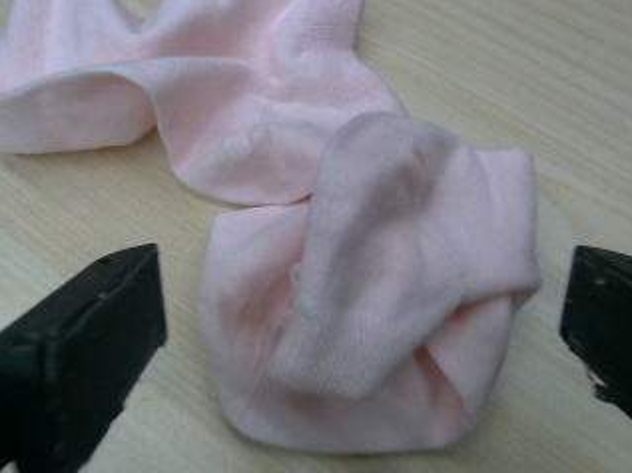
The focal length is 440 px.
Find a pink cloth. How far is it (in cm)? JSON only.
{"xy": [367, 286], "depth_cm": 10.5}
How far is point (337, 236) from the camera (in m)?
0.101
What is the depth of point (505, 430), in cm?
12.4
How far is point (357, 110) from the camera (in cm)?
15.2
